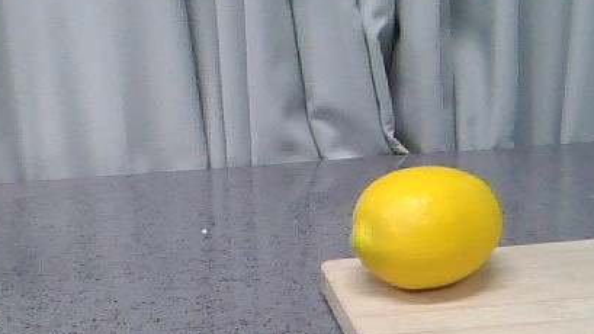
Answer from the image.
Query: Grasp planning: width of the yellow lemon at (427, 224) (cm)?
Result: around 7.8 centimeters
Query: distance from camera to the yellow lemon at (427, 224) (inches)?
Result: around 13.9 inches
